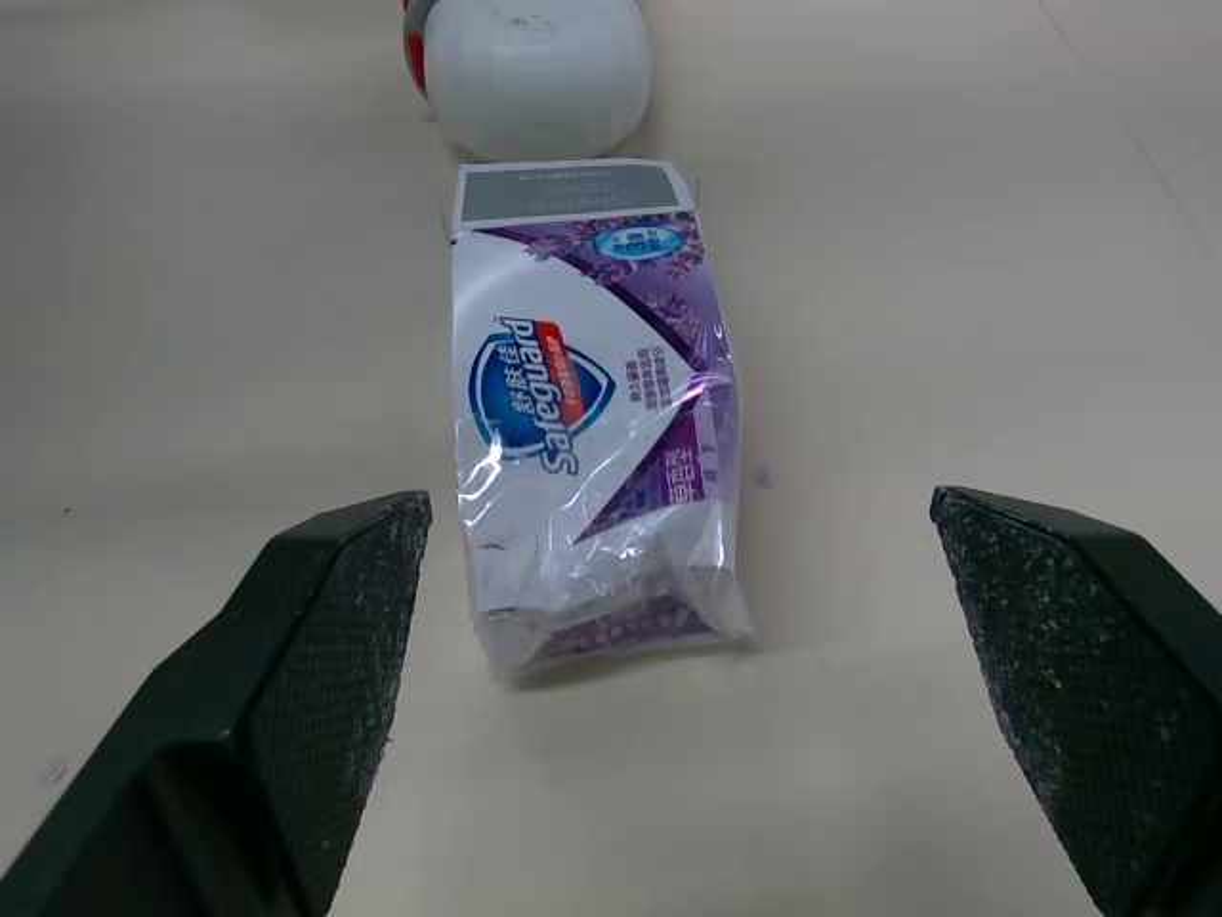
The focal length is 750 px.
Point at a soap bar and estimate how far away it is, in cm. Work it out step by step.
Position in the image: (596, 392)
Edges: (454, 424), (738, 407)
Size in pixels = √((738 - 454)² + (424 - 407)²) = 285 px
Physical size ≈ 5.5 cm
Distance = focal length · physical size / size in pixels = 750 · 5.5 / 285 = 14.5 cm
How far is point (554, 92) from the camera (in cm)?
19.8
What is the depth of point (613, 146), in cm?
21.6
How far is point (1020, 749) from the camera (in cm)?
8.4
